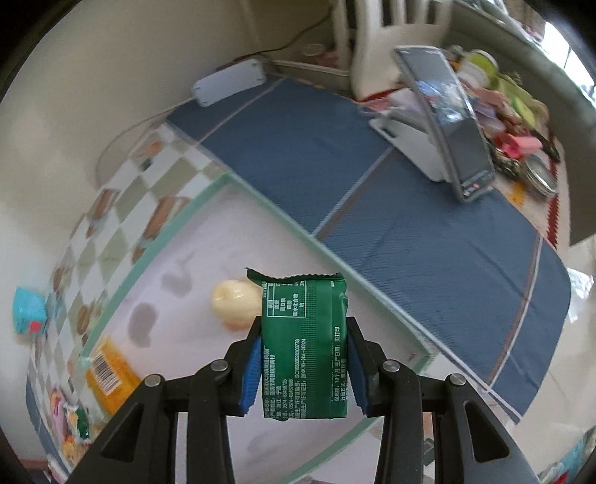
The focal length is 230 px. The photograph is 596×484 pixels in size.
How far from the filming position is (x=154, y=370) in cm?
17.5

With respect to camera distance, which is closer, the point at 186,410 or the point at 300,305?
the point at 186,410

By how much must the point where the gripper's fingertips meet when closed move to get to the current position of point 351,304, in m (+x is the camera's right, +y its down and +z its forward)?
(0.036, -0.004, 0.040)

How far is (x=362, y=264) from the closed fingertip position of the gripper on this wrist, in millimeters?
80

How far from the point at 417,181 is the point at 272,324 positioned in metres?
0.196

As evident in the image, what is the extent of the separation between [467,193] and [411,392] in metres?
0.195

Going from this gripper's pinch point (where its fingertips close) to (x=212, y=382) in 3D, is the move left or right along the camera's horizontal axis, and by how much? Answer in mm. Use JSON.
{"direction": "left", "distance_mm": 32}

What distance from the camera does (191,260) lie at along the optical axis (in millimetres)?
205

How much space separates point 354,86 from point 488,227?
24.4 cm

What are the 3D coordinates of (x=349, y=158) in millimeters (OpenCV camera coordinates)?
(49, -109, 218)

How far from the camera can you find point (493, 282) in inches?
6.21

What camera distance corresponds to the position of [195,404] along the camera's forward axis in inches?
2.19

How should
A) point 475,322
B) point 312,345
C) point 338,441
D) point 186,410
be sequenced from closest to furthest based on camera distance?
point 186,410, point 312,345, point 338,441, point 475,322

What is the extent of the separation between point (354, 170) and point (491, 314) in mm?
192

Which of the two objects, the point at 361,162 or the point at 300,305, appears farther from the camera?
the point at 361,162

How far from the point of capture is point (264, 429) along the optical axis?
0.148 m

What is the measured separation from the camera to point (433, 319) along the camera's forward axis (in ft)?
0.523

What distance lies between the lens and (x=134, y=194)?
257 millimetres

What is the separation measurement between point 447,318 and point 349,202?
5.27 inches

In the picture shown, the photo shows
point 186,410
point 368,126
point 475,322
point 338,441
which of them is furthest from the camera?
point 368,126

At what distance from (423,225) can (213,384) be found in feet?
0.652

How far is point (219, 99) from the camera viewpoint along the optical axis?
0.984ft

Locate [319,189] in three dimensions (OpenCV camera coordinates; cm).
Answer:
(1.6, -6.9, 21.0)

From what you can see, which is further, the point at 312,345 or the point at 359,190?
the point at 359,190

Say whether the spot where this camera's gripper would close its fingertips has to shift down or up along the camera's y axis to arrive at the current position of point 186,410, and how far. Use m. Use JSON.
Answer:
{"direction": "down", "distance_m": 0.018}

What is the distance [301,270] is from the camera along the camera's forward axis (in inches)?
7.29

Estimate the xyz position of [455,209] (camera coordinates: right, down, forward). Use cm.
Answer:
(15.1, -5.2, 18.5)
